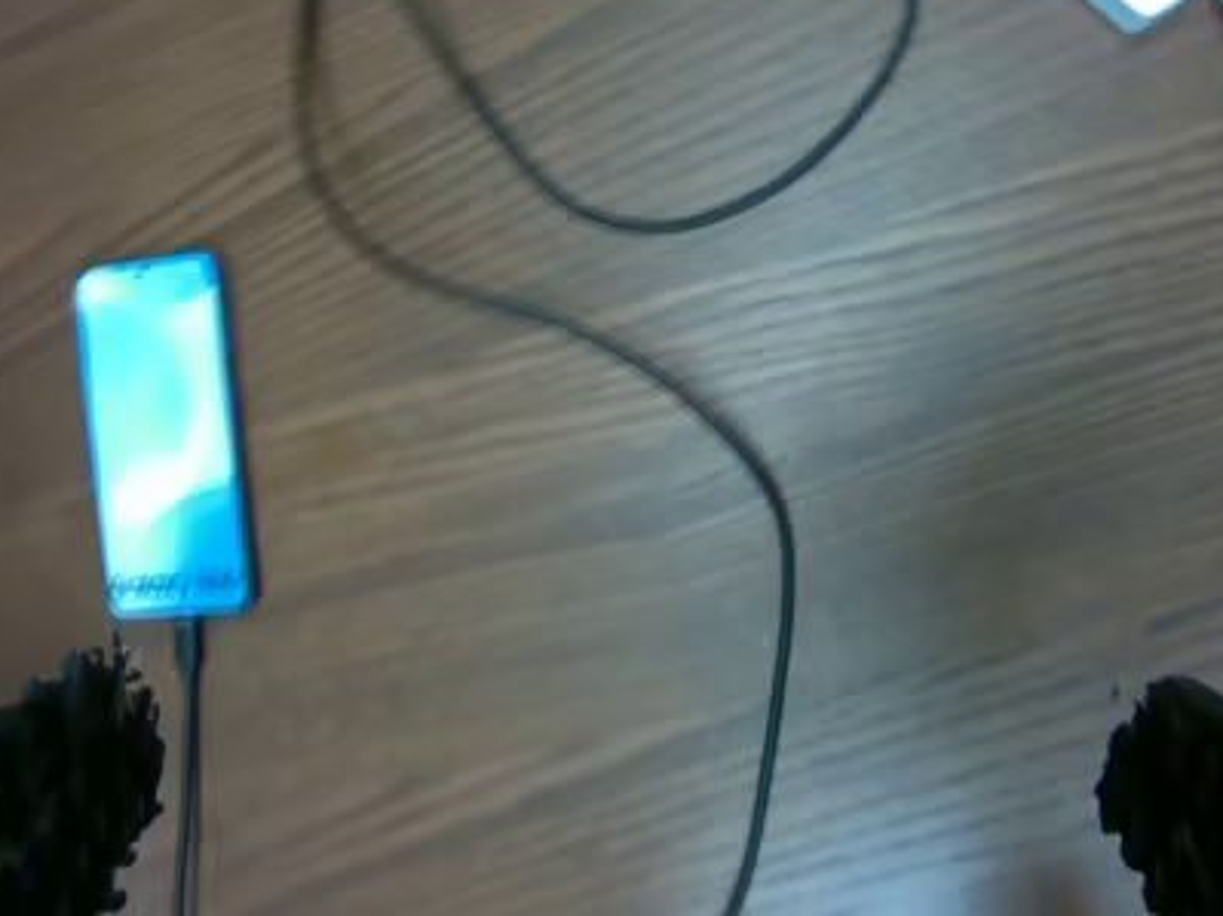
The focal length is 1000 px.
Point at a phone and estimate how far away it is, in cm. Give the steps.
Location: (170, 500)
Edges: (145, 259), (184, 616)
Apparent span = √((184 - 145)² + (616 - 259)²) = 359 px
Real span ≈ 15.8 cm
Depth = focal length · real span / apparent span = 1000 · 15.8 / 359 = 44.0 cm
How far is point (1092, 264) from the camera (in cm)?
35.7
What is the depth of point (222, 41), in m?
0.437
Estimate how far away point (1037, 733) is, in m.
0.364
